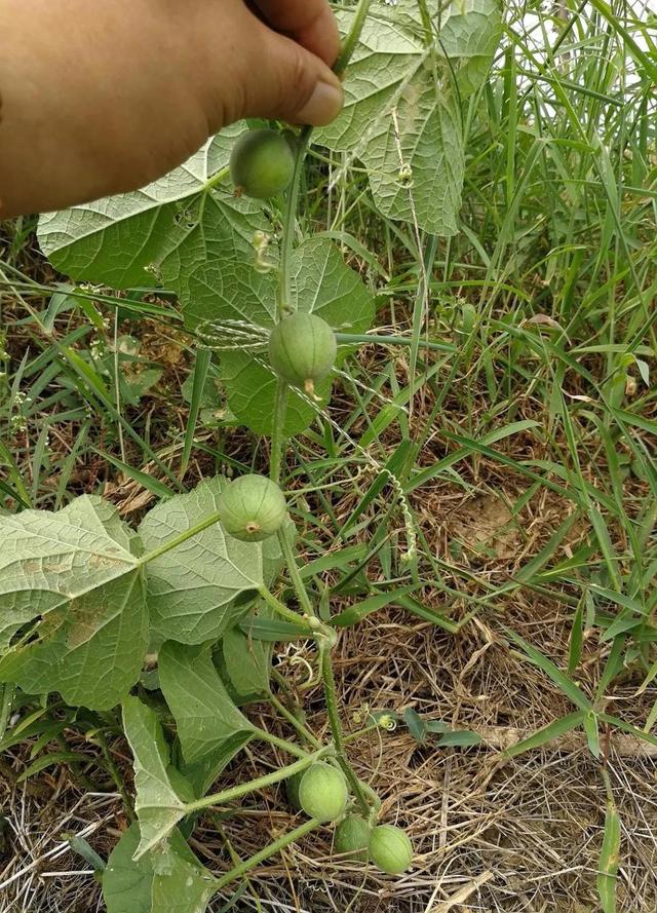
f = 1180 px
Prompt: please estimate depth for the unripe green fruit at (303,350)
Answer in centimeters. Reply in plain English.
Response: In camera coordinates, the unripe green fruit at (303,350) has a depth of 40.3 cm.

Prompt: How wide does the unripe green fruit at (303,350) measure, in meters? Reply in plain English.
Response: To fit around the unripe green fruit at (303,350), the fingers should spread 0.028 m.

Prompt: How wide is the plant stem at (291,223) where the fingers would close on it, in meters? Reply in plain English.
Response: Width-wise, the plant stem at (291,223) comes in at 0.004 m.

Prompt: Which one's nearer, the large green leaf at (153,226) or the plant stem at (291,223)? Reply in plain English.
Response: Comparing the large green leaf at (153,226) and the plant stem at (291,223), the smaller distance from the camera belongs to the plant stem.

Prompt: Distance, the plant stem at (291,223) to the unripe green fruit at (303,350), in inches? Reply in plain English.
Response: distance from the plant stem at (291,223) to the unripe green fruit at (303,350) is roughly 2.1 in

